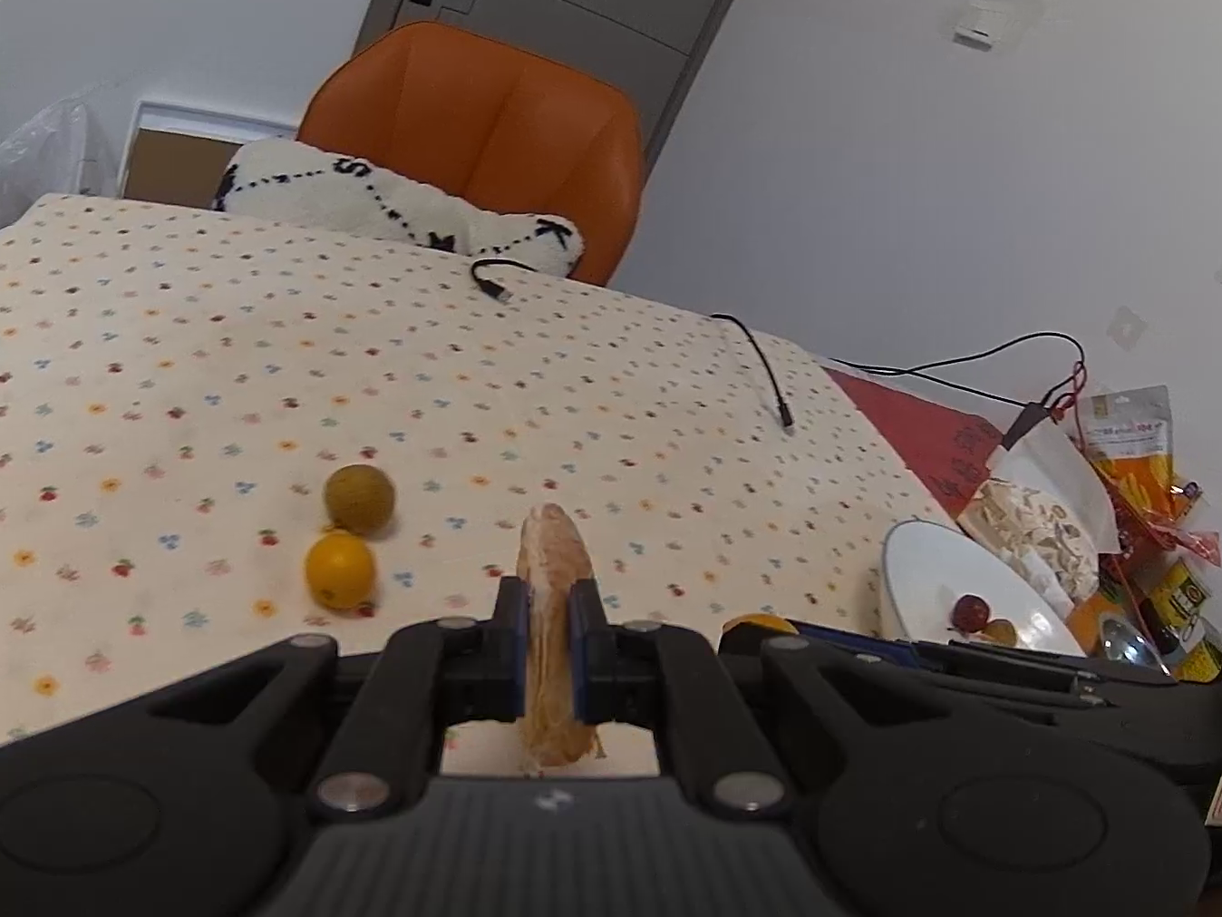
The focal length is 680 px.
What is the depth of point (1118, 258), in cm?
70.7
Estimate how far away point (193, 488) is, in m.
0.23
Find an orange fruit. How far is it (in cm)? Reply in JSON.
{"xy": [340, 567], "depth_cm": 21.2}
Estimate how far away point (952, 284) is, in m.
0.99
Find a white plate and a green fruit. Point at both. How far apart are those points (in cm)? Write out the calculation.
White plate: at (929, 563), depth ≈ 36.8 cm
Green fruit: at (355, 493), depth ≈ 24.4 cm
Gap across the image ≈ 31.3 cm
Depth gap = 36.8 - 24.4 = 12.4 cm
Straight-line distance = √(gap across the image² + depth gap²) = √(31.3² + 12.4²) = 33.7 cm
